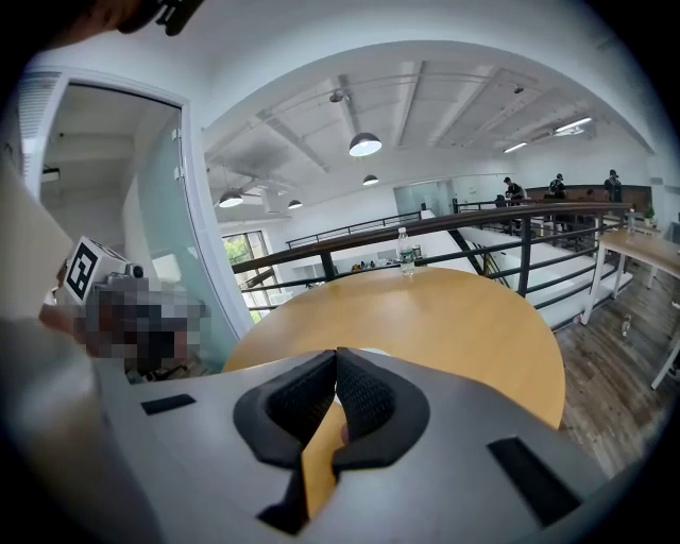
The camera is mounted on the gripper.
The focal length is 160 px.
Which sits in front relative to the camera, the surface at column 272, row 125 or the surface at column 237, row 320?
surface at column 237, row 320
In this image, is the surface at column 238, row 270 over 0.59 m away from the camera? (yes/no)
yes
From the camera's viewpoint, is the surface at column 436, row 191 closer in than the surface at column 301, row 142? (yes/no)
no
